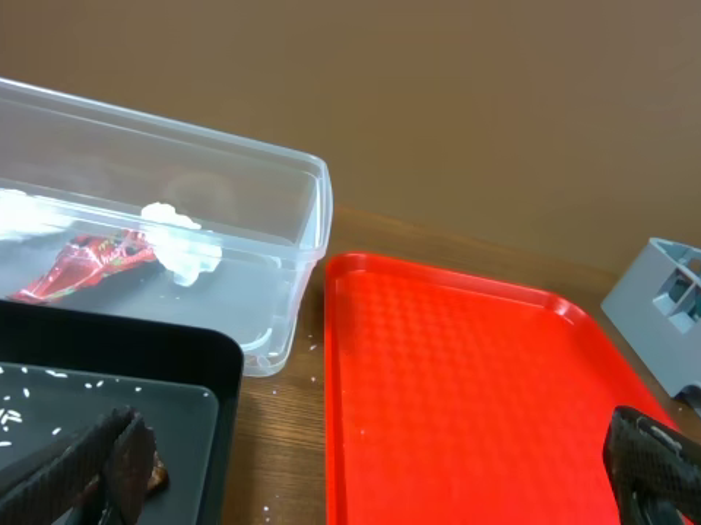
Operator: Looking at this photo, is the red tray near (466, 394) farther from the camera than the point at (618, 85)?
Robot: No
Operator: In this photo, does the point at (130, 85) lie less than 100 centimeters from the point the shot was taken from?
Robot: Yes
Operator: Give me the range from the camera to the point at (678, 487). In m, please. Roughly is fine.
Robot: Somewhere near 0.07 meters.
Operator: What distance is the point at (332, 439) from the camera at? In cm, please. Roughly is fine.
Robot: The depth is 29 centimeters.
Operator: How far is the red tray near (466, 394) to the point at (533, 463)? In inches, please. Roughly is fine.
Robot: The distance is about 3 inches.
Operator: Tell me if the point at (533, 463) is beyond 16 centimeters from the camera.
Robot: Yes
